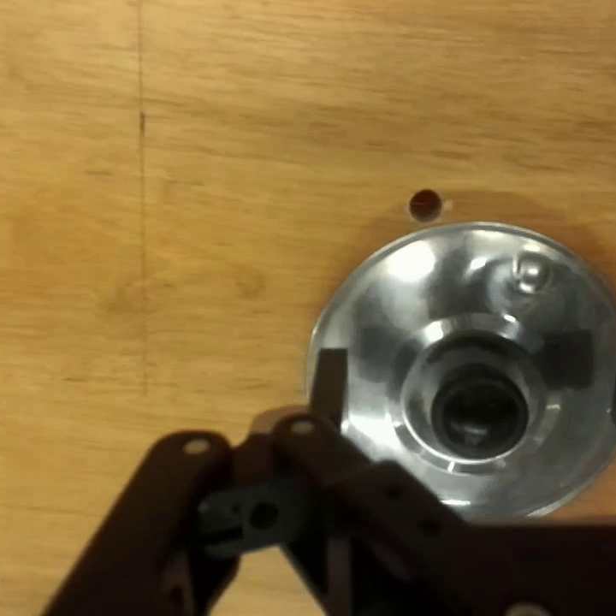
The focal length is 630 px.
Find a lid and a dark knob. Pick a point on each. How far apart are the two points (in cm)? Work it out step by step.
Lid: at (411, 282), depth ~ 18.1 cm
Dark knob: at (481, 415), depth ~ 17.8 cm
Offset in the image plane ~ 4.3 cm
Depth offset = 18.1 - 17.8 = 0.3 cm
Distance = sqrt(offset in the image plane**2 + depth offset**2) = sqrt(4.3**2 + 0.3**2) = 4.3 cm
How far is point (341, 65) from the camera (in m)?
0.171
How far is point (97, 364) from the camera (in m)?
0.196
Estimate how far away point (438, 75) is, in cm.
17.1
